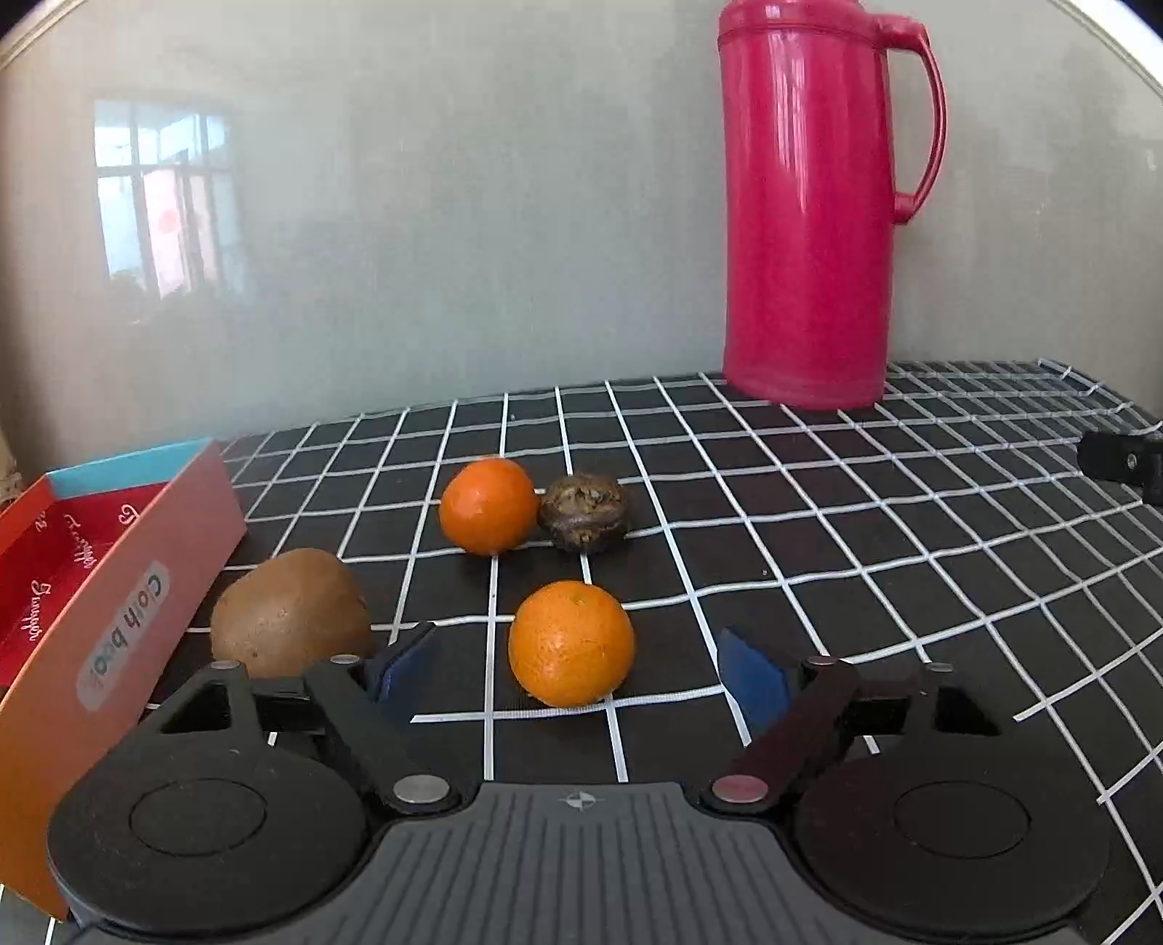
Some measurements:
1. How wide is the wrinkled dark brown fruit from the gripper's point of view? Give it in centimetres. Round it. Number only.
4
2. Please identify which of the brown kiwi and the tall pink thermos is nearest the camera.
brown kiwi
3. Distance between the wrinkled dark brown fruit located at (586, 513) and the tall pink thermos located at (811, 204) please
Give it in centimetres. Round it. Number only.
27
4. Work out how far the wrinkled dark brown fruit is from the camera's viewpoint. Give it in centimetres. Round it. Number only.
23
